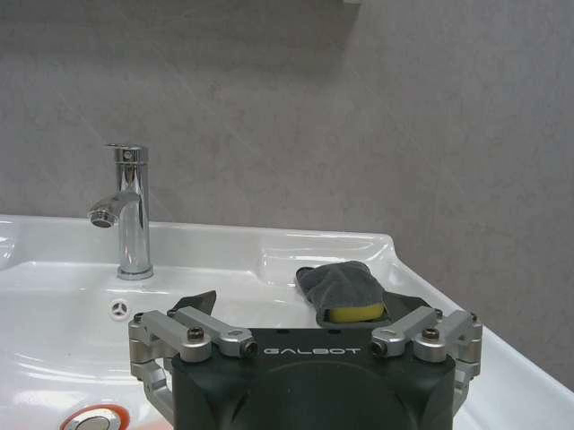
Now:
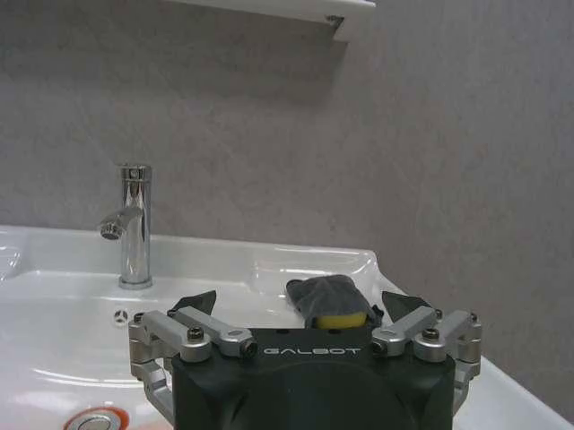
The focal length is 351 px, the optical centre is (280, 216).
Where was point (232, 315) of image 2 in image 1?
[239, 307]
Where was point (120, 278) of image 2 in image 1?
[119, 268]
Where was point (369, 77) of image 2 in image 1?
[383, 43]
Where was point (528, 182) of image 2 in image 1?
[562, 157]
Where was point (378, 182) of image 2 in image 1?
[394, 160]
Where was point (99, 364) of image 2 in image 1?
[98, 359]
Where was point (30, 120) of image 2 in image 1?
[18, 101]
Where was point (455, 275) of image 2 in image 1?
[478, 260]
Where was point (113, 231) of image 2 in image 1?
[104, 218]
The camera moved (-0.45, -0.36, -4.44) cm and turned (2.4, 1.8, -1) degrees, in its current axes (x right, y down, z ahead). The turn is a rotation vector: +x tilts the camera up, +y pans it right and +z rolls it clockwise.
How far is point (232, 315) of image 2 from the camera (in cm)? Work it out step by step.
Match in image 1: (239, 307)
Lens distortion: small
With the camera's turn undone = (239, 307) rotated by (-2.4, -1.8, 1) degrees = (225, 322)
Parallax in x = 225 - 232 = -7 px, too small to triangulate
Estimated depth: about 51.5 cm
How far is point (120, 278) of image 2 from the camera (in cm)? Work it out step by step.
Match in image 1: (119, 268)
Lens distortion: small
With the camera's turn undone = (119, 268) rotated by (-2.4, -1.8, 1) degrees = (103, 281)
Parallax in x = 103 - 120 = -17 px
Pixels from centre = 103 - 280 = -177 px
Depth = (focal length * move right - pixels from centre * move ahead) / parallax = (351 * (-0.45) - (-177) * (-4.44)) / (-17) = (-157.95 - 785.88) / (-17) = -943.83 / (-17) = 55.5 cm
